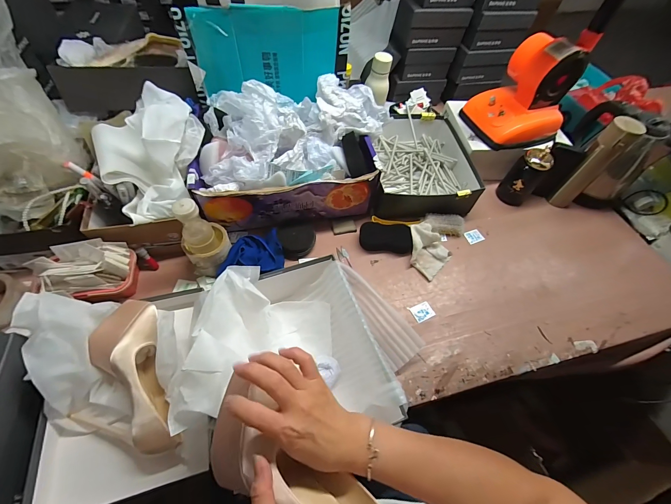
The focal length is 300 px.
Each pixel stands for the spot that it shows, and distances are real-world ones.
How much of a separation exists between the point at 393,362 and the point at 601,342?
44.8cm

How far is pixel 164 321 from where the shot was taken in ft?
1.65

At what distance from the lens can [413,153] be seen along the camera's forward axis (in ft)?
2.77

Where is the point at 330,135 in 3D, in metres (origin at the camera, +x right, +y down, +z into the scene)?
(-0.012, -0.262, 0.664)

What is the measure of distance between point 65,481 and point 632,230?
1.30 m

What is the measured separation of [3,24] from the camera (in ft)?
1.78

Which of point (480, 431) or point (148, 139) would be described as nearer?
point (148, 139)

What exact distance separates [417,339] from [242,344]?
12.22 inches

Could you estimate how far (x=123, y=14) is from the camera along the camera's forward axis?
0.88 meters

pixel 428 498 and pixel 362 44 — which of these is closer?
pixel 428 498

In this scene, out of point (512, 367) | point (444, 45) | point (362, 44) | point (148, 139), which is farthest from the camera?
point (362, 44)

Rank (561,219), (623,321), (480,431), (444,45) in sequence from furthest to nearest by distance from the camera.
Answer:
(480,431) → (444,45) → (561,219) → (623,321)

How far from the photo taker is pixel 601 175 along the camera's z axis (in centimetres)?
74.2

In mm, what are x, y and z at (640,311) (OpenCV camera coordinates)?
(721, 141, 700)

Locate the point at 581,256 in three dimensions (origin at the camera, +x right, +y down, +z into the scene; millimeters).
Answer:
(610, 12, 735)

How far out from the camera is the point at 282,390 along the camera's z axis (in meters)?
0.29

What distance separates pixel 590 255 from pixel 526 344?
0.33 m

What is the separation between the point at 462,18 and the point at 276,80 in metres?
0.57

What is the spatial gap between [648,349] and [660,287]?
6.26 inches

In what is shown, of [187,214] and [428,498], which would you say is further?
[187,214]

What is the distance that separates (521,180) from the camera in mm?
740

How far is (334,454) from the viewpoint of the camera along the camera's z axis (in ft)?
0.97

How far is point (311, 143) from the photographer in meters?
0.66
